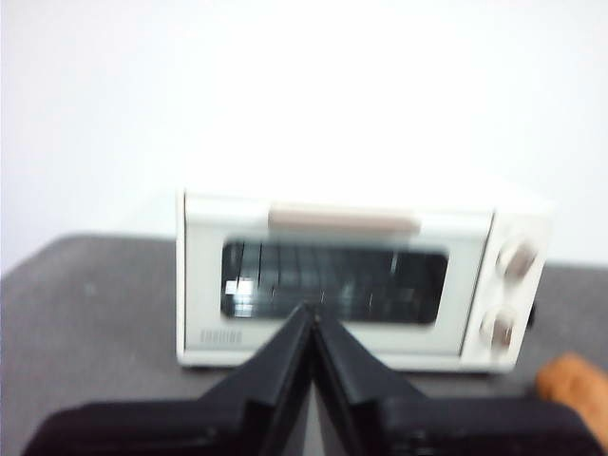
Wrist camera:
Compute the lateral displacement of the cream-white toaster oven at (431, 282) from the center of the fingertips. [cm] 11.9 cm right.
